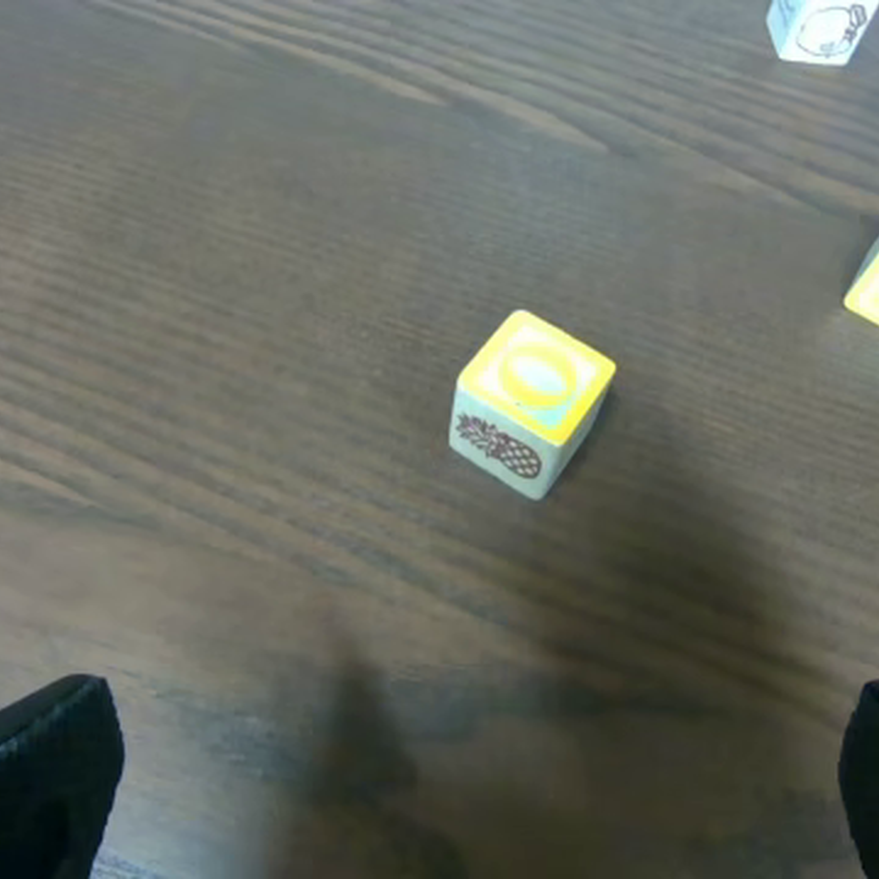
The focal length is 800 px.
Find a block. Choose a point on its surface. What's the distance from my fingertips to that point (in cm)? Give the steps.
Where the fingertips would meet: at (467, 721), depth ≈ 9.5 cm
Block: at (535, 377), depth ≈ 19.2 cm
Ahead = object depth - fingertip depth = 19.2 - 9.5 = 9.7 cm
Right of the fingertips ≈ 1.6 cm
Down from the fingertips ≈ -4.9 cm
Distance = √(ahead² + right² + down²) = √(9.7² + 1.6² + (-4.9)²) = 11.0 cm
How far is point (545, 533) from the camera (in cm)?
20.5
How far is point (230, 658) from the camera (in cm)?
18.1
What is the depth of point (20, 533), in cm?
19.0
